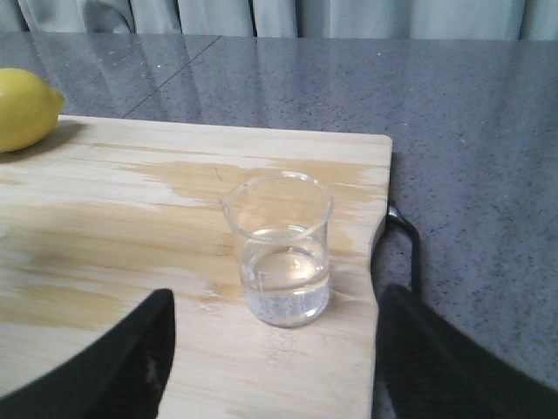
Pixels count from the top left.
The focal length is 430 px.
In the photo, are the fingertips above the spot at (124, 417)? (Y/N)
Y
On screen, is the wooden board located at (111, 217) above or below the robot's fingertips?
above
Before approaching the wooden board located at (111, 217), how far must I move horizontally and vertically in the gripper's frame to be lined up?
left: 0.112 m, down: 0.040 m
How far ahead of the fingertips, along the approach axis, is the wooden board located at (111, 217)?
around 0.165 m
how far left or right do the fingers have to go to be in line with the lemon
left: 0.197 m
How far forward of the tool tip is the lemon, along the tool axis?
around 0.253 m
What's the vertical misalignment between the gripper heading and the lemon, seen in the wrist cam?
up: 0.022 m
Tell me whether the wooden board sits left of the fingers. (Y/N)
Y
